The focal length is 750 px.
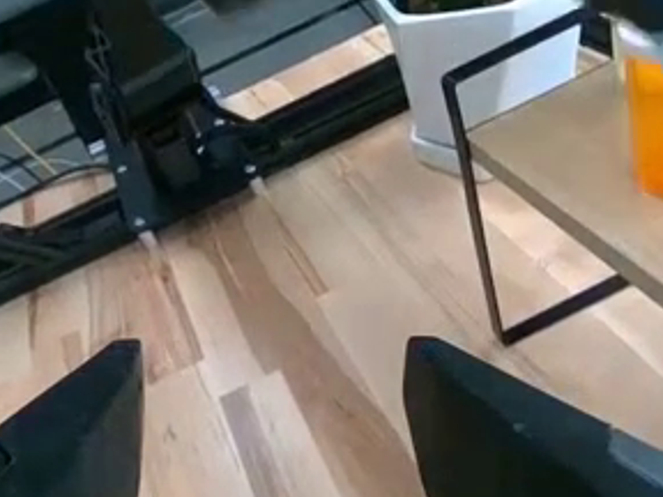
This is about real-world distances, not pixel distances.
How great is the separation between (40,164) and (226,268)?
348mm

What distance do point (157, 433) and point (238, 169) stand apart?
25.7 cm

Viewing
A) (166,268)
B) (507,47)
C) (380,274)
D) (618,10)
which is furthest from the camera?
(166,268)

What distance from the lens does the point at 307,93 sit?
0.725 metres

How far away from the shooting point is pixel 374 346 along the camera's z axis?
48.2cm

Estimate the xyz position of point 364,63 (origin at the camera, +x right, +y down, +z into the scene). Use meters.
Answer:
(0.031, -0.189, 0.773)

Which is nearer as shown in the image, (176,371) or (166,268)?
(176,371)

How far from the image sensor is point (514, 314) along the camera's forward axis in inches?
18.57

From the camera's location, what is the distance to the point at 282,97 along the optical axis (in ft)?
2.525

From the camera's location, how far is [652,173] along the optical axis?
301 millimetres

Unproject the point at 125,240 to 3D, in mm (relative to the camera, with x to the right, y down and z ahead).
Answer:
(-183, -7, 642)

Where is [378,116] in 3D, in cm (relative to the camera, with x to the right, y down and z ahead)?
(4.0, -11.9, 68.5)

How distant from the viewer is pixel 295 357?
0.492 metres

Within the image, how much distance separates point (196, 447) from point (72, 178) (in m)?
0.413

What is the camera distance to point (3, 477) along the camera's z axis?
61mm

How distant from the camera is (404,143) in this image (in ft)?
2.114

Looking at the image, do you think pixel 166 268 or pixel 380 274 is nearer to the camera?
pixel 380 274

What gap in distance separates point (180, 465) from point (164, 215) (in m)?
0.251

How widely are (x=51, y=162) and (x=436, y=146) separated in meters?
0.442

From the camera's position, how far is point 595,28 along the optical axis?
666 millimetres

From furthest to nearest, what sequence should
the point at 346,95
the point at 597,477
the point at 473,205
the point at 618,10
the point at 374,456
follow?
the point at 346,95 > the point at 374,456 > the point at 473,205 > the point at 618,10 > the point at 597,477

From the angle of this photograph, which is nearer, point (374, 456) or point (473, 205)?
point (473, 205)

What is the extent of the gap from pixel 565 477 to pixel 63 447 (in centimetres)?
4.6
